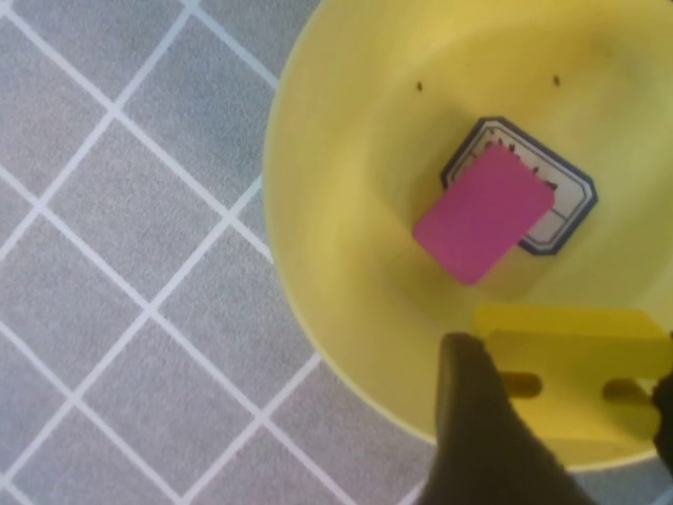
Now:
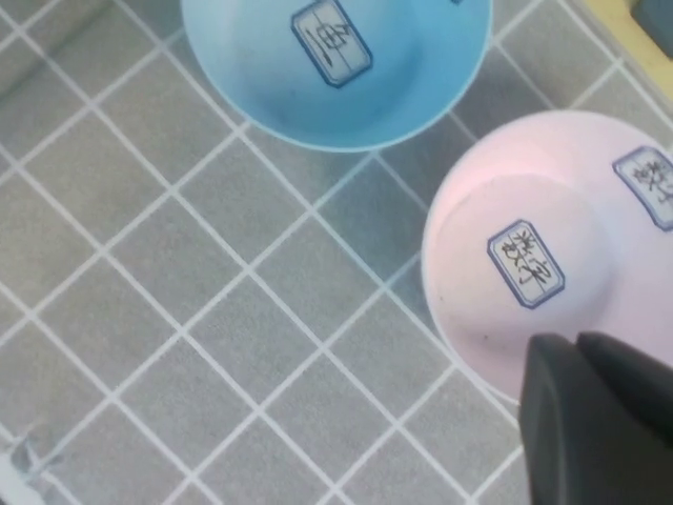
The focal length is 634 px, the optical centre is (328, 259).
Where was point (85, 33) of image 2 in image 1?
out of view
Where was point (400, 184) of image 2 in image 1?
out of view
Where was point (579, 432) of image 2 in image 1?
on the gripper
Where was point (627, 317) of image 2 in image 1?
out of view
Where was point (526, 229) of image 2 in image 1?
out of view
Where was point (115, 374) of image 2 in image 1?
out of view
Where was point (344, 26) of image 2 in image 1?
out of view
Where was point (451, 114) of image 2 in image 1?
out of view
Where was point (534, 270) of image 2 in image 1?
out of view
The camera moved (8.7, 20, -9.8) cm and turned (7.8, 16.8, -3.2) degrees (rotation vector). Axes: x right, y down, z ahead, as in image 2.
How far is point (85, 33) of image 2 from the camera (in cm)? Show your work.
Same point in image 1: out of view, so can't triangulate
Depth by eye ~ 27.5 cm
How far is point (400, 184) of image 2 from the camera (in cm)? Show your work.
Same point in image 1: out of view, so can't triangulate
Depth by eye ~ 28.8 cm
